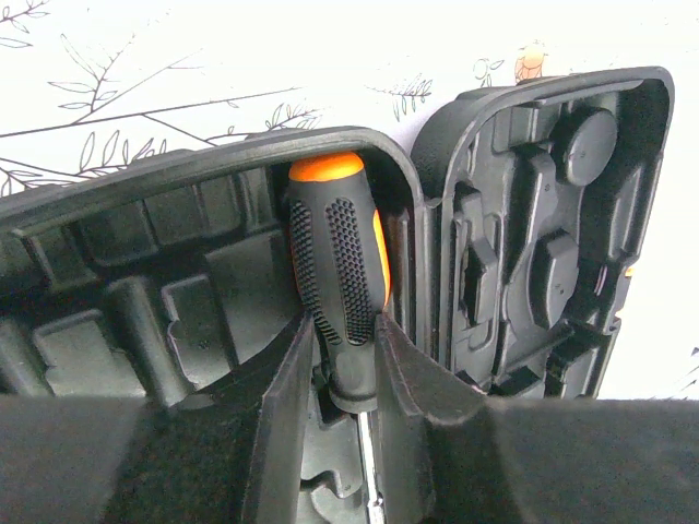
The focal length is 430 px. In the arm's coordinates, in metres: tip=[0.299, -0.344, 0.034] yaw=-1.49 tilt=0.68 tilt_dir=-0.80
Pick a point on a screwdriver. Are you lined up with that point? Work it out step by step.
Screwdriver: pixel (336, 262)
Where the gripper would land if lowered vertically: (341, 320)
Gap right in the picture ≈ -0.006 m
Gap up in the picture ≈ 0.027 m
Picture right, in the arm's axes = (cos(yaw), sin(yaw)) = (cos(-1.49), sin(-1.49)) = (0.081, -0.997)
Picture up, in the arm's axes = (-sin(yaw), cos(yaw)) = (0.997, 0.081)
Move = gap right * picture right + gap up * picture up = -0.006 * (0.081, -0.997) + 0.027 * (0.997, 0.081) = (0.026, 0.008) m
Goal = tip + move = (0.299, -0.344) + (0.026, 0.008) = (0.325, -0.336) m
Length of the move = sqrt(0.026^2 + 0.008^2) = 0.027 m
Lined up (within 0.02 m)? 0.027 >= 0.02, so no
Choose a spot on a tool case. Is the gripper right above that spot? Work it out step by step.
Tool case: pixel (546, 218)
Where the gripper would land if lowered vertically: (341, 320)
Gap right in the picture ≈ 0.115 m
Gap up in the picture ≈ 0.016 m
Picture right, in the arm's axes = (cos(yaw), sin(yaw)) = (cos(-1.49), sin(-1.49)) = (0.081, -0.997)
Picture up, in the arm's axes = (-sin(yaw), cos(yaw)) = (0.997, 0.081)
Move = gap right * picture right + gap up * picture up = 0.115 * (0.081, -0.997) + 0.016 * (0.997, 0.081) = (0.025, -0.113) m
Goal = tip + move = (0.299, -0.344) + (0.025, -0.113) = (0.324, -0.457) m
Length of the move = sqrt(0.025^2 + (-0.113)^2) = 0.116 m
Lined up (within 0.02 m)? 0.116 >= 0.02, so no
